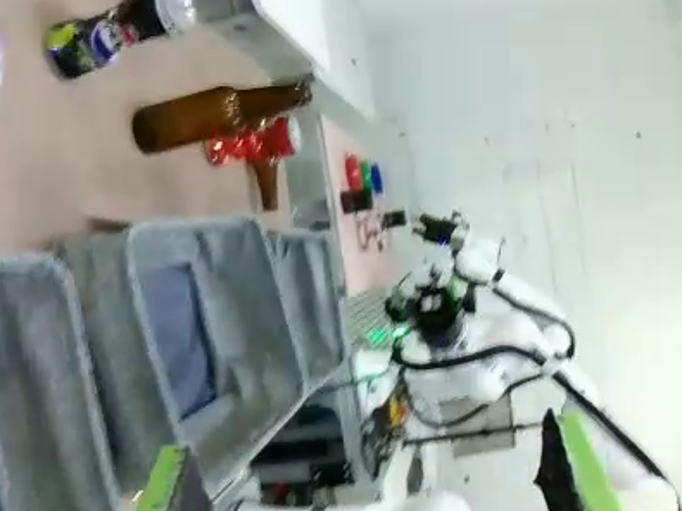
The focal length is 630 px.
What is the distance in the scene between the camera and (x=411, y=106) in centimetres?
342.6

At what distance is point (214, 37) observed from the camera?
35.51 inches

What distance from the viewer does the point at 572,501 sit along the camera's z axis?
0.11m

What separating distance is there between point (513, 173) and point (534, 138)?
224 millimetres

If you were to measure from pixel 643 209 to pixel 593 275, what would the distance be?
0.45 metres

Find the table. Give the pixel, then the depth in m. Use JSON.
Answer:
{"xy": [33, 156], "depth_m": 0.471}

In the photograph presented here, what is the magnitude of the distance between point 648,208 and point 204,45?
2.89 meters

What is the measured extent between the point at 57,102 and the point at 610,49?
3.32 metres

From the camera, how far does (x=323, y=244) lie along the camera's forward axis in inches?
41.34

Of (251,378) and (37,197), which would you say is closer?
(37,197)

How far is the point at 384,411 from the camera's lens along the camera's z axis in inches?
86.59

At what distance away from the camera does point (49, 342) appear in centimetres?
37.9

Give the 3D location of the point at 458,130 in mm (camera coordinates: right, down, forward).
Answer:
(643, -690, 3358)

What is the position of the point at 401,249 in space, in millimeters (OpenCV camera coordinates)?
(310, -32, 3205)

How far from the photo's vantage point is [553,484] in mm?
127

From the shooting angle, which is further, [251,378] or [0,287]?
[251,378]

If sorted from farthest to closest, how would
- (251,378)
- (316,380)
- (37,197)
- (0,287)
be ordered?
1. (316,380)
2. (251,378)
3. (37,197)
4. (0,287)

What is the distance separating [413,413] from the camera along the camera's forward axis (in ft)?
7.87
